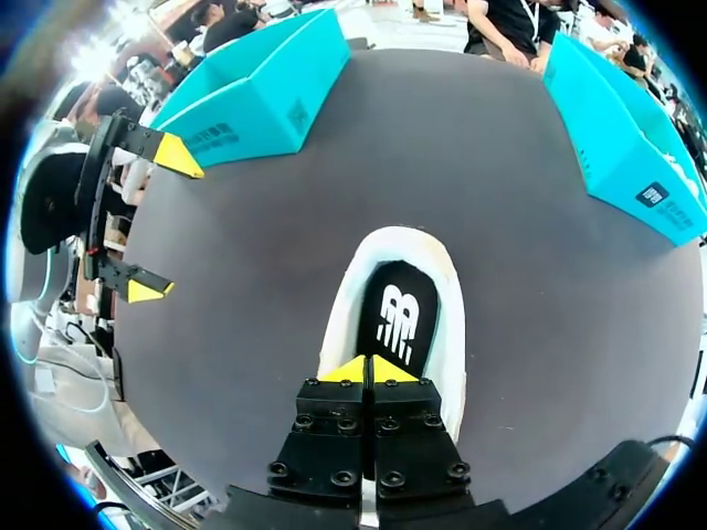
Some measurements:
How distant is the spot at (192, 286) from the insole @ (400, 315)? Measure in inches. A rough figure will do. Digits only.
12
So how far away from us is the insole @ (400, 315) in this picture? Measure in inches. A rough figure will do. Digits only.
7
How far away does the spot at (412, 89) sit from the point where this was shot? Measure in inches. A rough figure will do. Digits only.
11
